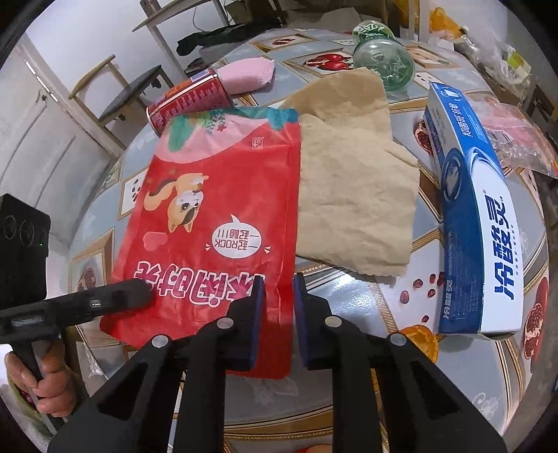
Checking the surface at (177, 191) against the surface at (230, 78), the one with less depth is the surface at (177, 191).
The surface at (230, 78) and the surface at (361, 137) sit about 20.3 cm from each other.
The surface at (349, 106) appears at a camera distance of 15.7 cm.
